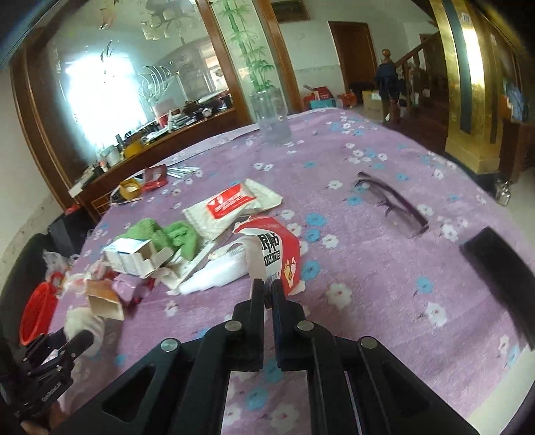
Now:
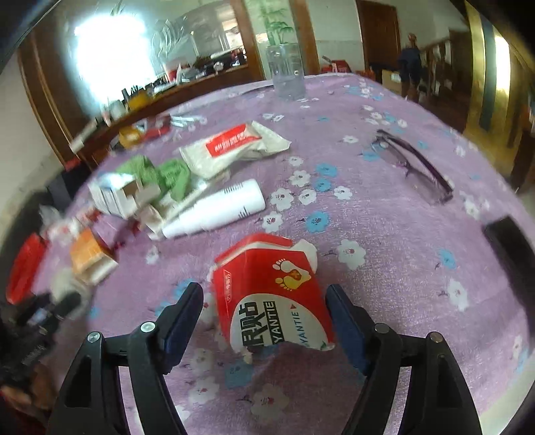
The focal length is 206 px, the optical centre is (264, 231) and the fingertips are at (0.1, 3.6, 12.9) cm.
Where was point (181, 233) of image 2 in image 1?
[196, 289]
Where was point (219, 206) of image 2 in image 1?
[227, 265]
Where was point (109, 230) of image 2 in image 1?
[127, 288]
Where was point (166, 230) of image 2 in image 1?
[182, 287]
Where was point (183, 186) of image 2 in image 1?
[192, 247]
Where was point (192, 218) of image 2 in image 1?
[204, 276]
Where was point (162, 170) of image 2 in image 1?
[169, 232]
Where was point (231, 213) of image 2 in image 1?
[238, 271]
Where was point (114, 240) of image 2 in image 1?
[132, 297]
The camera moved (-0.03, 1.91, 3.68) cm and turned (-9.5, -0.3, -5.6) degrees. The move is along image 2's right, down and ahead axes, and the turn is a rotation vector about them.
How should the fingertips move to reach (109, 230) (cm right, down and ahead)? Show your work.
In image 1: (127, 288)
Lens distortion: too large to triangulate
Estimated depth ~ 18.6 cm
Right of the camera ~ -17.7 cm
Down from the camera ~ -0.1 cm
Offset = (right, down, depth) - fingertips = (-17.7, -0.1, 18.6) - (0.1, 3.6, 12.9) = (-17.8, -3.7, 5.7) cm
Between the fingers? no
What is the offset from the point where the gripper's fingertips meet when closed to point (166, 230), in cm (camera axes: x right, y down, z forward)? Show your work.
In image 1: (182, 287)
Lens distortion: small
Corrected for the turn = (182, 287) rotated by (9.5, 0.3, 5.6) degrees = (182, 244)
Parallax in x = 182 - 166 = 16 px
Pixels from centre = 182 - 264 = -82 px
Depth = (focal length * move right - pixels from centre * move ahead) / parallax = (206 * (-0.03) - (-82) * 3.68) / 16 = (-6.18 - (-301.76)) / 16 = 295.58 / 16 = 18.5 cm
Right of the camera ~ -9.6 cm
Down from the camera ~ -0.1 cm
Offset = (right, down, depth) - fingertips = (-9.6, -0.1, 18.5) - (0.1, 3.6, 12.9) = (-9.7, -3.7, 5.6) cm
Between the fingers? no
